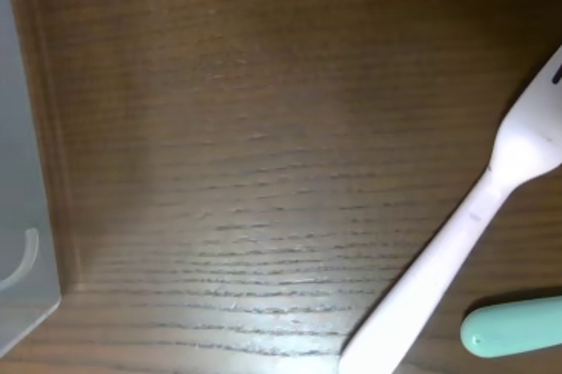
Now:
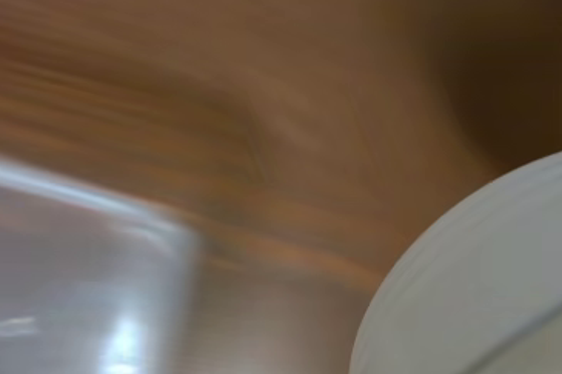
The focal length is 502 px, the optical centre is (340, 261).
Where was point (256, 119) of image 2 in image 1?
out of view
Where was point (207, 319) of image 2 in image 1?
[36, 28]
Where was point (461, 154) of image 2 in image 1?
out of view
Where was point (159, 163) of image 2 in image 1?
out of view
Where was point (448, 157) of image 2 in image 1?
out of view
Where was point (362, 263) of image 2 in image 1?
out of view
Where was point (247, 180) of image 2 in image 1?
out of view
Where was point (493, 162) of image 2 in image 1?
out of view
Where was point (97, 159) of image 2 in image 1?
out of view
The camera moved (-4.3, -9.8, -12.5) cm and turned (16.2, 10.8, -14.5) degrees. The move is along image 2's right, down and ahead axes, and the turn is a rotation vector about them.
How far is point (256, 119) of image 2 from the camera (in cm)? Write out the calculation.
Match in image 1: out of view, so can't triangulate
Estimated depth ≈ 29.5 cm
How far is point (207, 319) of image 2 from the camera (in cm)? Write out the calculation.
Match in image 1: (36, 28)
Lens distortion: small
Without the rotation = (36, 28) rotated by (-16.2, -10.8, 14.5) degrees = (-10, 86)
Parallax in y = 86 − 319 = -233 px
Pixels from centre = 86 − 261 = -175 px
Depth = (focal length × move down − pixels from centre × move ahead) ÷ parallax = (502 × (-9.8) − (-175) × (-12.5)) ÷ (-233) = (-4919.6 − 2187.5) ÷ (-233) = -7107.1 ÷ (-233) = 30.5 cm
